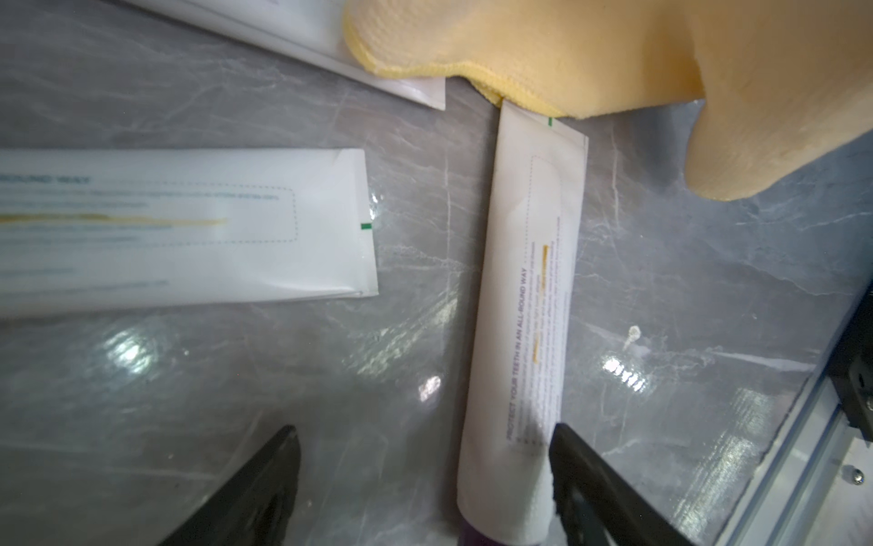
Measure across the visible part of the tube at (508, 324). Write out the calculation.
Actual size ≈ 3.6 cm
Opposite edges: (476, 321), (568, 330)
Size in pixels = √((568 - 476)² + (330 - 321)²) = 92 px
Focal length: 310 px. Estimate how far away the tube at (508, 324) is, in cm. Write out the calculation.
Depth = focal length · actual size / size in pixels = 310 · 3.6 / 92 = 12.1 cm
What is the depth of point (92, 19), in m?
0.09
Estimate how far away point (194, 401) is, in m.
0.09
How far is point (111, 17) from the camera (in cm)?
9.0
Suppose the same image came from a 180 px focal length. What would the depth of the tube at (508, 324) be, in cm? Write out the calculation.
Depth = focal length · actual size / size in pixels = 180 · 3.6 / 92 = 7.0 cm
